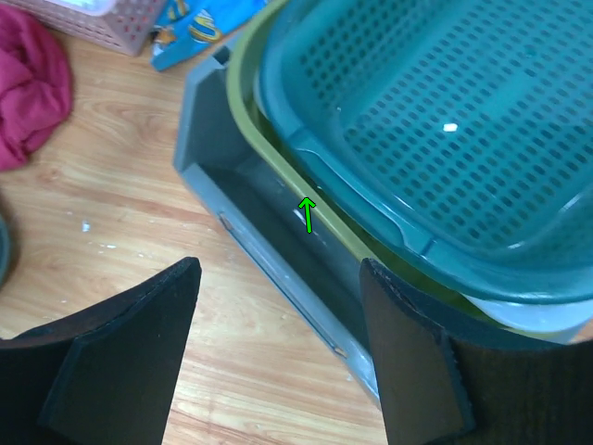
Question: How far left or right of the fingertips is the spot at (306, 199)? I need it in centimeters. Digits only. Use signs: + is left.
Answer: -1.4

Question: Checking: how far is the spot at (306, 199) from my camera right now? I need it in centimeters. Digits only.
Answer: 21.7

